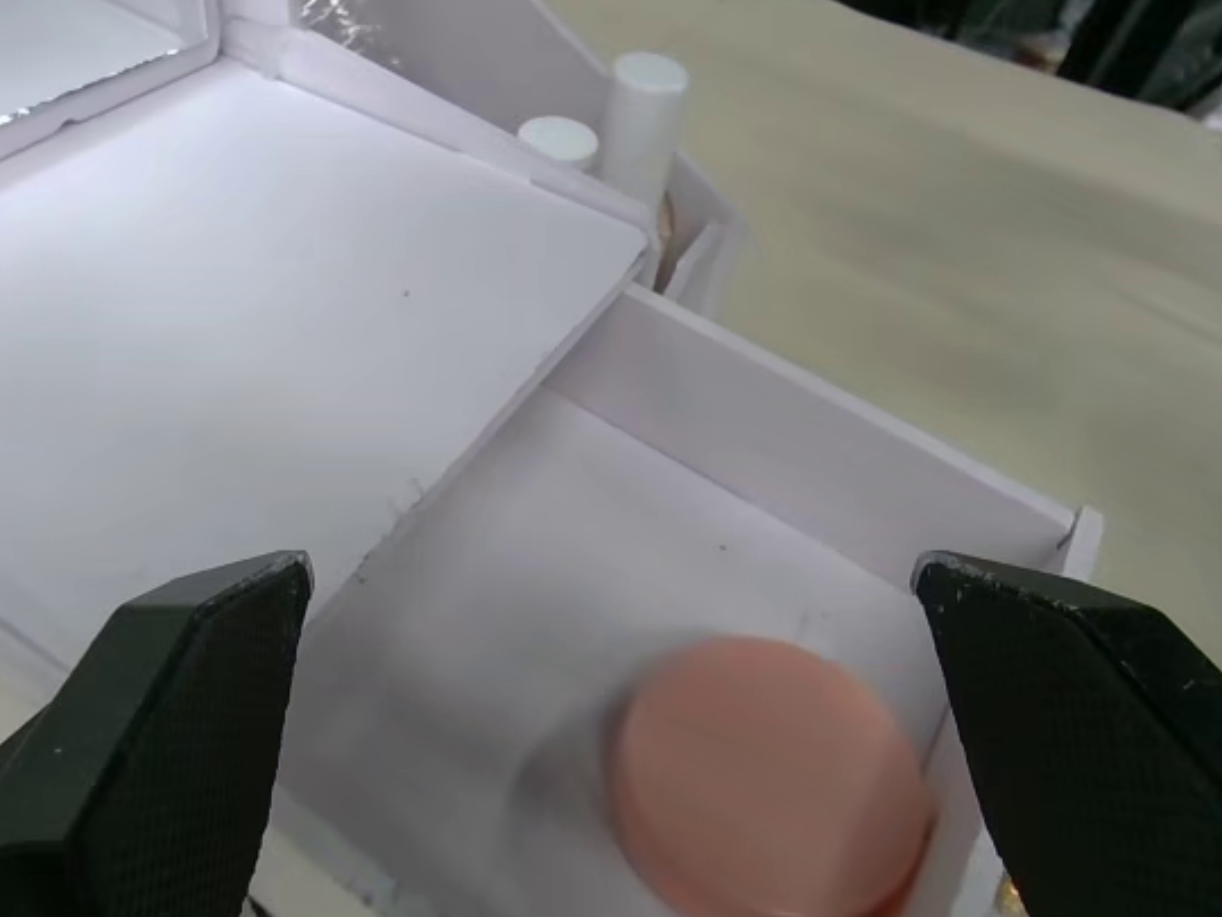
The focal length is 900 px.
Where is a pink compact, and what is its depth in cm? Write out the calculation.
Location: (770, 798)
Opposite edges: (648, 675), (878, 906)
Apparent size = √((878 - 648)² + (906 - 675)²) = 326 px
Actual size ≈ 5.2 cm
Depth = focal length · actual size / apparent size = 900 · 5.2 / 326 = 14.4 cm
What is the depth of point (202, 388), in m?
0.163
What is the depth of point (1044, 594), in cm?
8.0
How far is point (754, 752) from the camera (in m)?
0.155
